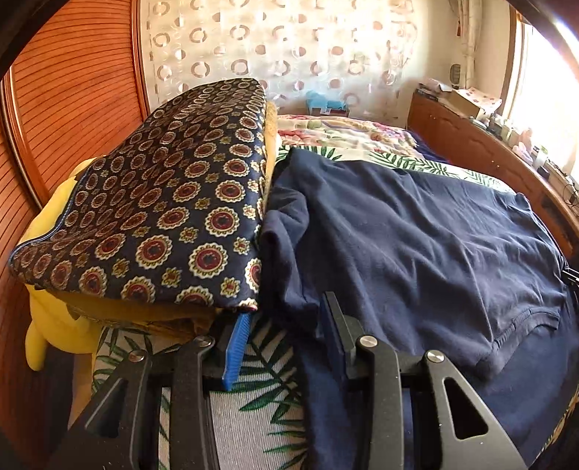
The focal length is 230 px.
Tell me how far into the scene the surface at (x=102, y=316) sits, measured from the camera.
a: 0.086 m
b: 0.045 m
a
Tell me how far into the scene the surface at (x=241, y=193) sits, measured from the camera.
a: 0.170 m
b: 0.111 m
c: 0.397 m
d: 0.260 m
b
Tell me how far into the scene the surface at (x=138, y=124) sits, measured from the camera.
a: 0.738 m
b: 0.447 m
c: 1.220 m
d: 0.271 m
a
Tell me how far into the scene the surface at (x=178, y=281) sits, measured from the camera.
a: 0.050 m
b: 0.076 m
b
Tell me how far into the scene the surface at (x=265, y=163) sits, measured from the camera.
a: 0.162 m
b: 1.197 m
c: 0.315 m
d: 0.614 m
a
